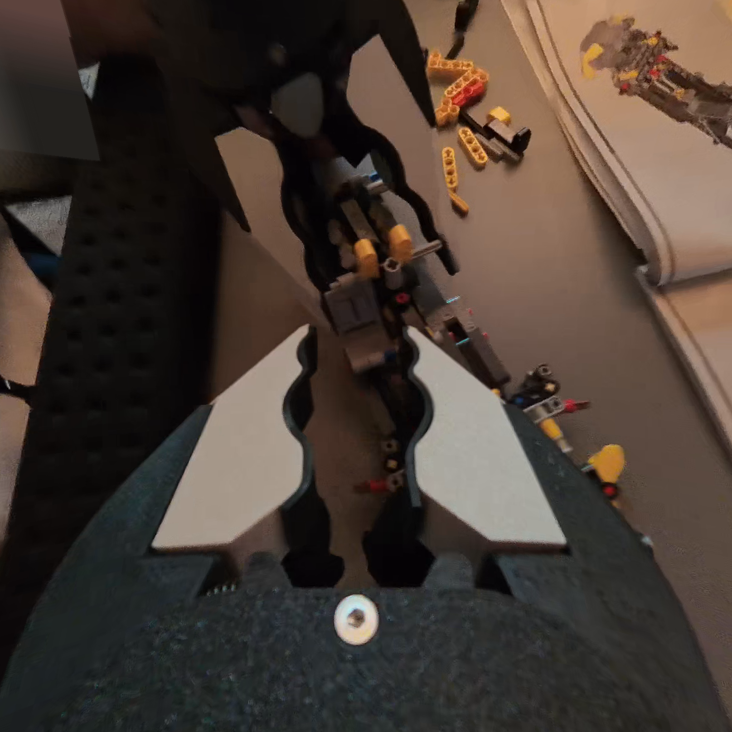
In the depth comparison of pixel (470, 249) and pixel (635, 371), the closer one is pixel (635, 371).
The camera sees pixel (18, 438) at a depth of 9 in.
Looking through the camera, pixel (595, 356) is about 8 in away.
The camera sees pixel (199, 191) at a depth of 9 in.
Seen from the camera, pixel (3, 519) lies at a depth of 8 in.
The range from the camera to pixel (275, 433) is 3 in.
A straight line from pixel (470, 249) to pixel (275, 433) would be 7 in long.
